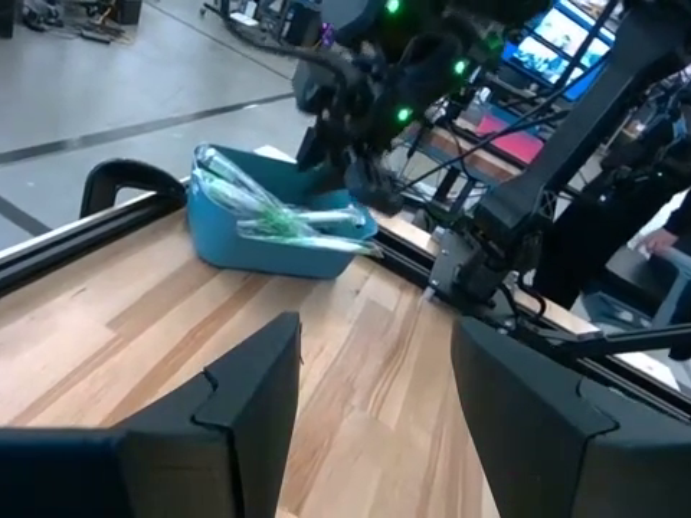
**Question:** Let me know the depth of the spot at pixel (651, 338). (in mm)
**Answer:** ~568 mm

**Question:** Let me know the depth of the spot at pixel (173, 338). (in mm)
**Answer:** ~385 mm

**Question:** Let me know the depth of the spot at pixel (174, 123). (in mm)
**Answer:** ~2842 mm

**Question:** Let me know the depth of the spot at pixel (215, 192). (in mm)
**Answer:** ~473 mm

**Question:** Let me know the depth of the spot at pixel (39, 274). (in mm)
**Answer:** ~379 mm

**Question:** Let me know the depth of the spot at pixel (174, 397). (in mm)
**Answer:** ~67 mm

